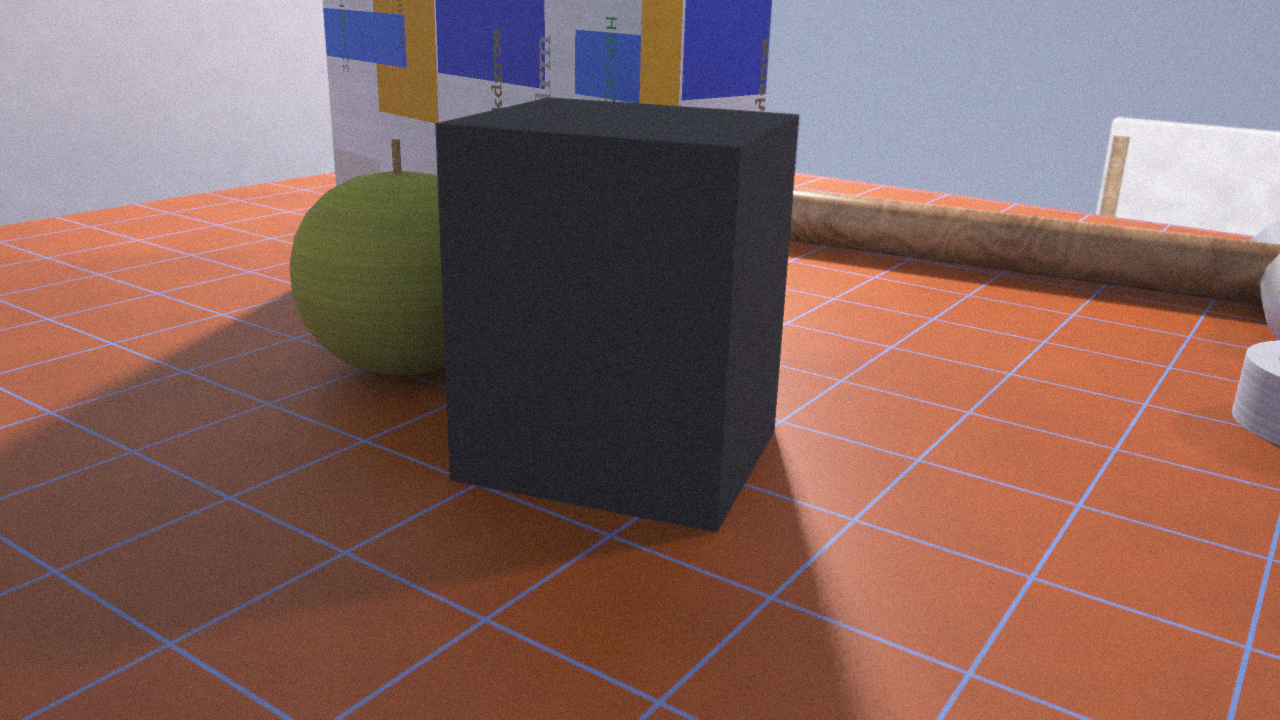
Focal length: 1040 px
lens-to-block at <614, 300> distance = 22.7 cm
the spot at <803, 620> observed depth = 20.6 cm
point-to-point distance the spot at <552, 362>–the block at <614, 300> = 2.2 cm
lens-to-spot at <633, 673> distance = 18.8 cm
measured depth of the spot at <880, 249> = 47.6 cm
